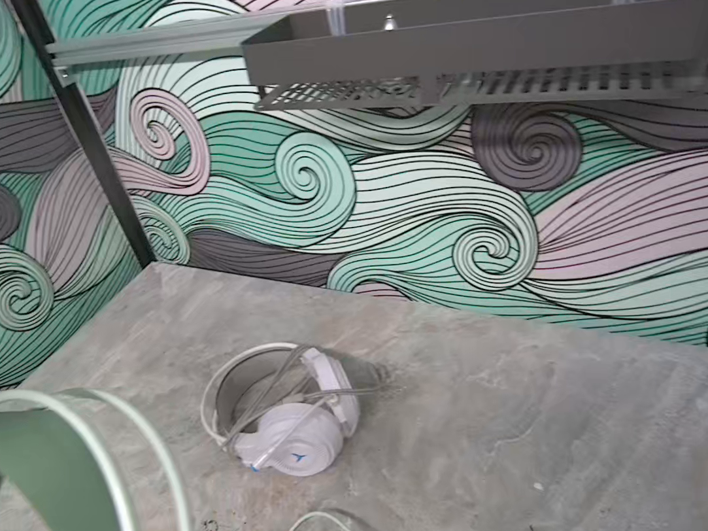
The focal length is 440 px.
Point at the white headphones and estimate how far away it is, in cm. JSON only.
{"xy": [304, 427], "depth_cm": 47.7}
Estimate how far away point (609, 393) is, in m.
0.542
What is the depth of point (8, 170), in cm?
74.6
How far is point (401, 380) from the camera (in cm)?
61.5
